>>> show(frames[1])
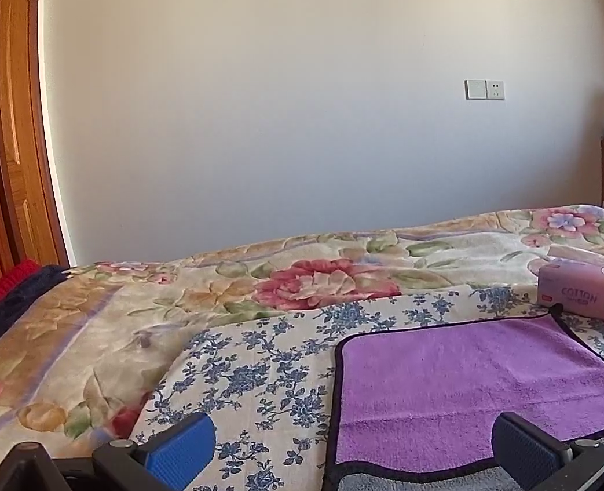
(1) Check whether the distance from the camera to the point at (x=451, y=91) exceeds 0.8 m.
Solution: Yes
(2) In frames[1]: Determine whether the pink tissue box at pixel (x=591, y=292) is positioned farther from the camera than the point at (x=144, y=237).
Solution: No
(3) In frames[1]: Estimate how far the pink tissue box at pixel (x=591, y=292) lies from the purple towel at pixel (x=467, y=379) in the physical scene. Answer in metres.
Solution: Roughly 0.23 m
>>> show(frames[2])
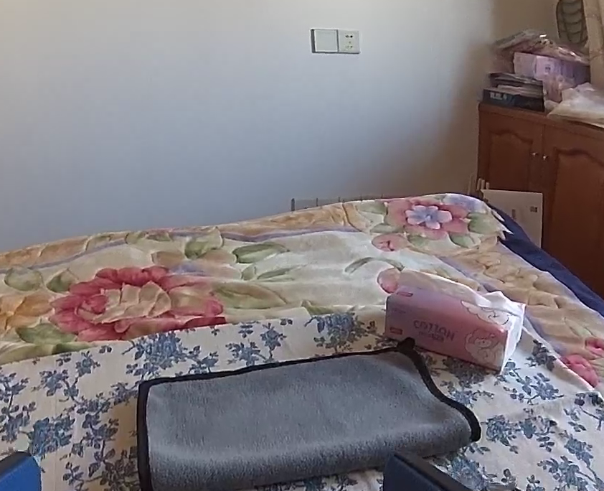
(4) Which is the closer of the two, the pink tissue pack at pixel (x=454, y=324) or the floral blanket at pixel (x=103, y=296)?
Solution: The pink tissue pack
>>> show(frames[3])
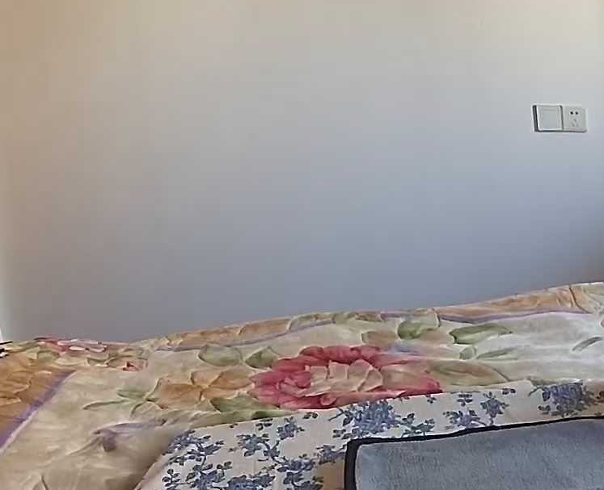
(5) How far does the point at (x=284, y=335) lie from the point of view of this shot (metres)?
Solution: Roughly 1.03 m
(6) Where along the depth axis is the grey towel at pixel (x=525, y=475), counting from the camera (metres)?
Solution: Roughly 0.44 m
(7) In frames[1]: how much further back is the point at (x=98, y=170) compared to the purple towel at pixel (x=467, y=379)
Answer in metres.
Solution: Roughly 1.39 m
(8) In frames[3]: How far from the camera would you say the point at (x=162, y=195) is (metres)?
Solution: Roughly 1.84 m
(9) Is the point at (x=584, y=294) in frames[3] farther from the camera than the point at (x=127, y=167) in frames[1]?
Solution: No
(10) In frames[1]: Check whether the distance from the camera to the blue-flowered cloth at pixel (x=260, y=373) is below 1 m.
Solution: Yes
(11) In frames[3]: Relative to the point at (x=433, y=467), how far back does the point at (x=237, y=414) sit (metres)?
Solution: Roughly 0.22 m
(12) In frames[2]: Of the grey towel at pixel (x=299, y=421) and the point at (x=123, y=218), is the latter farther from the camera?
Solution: Yes
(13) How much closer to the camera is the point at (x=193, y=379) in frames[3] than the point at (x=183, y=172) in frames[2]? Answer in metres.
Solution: 0.86 m
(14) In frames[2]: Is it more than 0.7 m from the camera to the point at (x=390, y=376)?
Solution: No
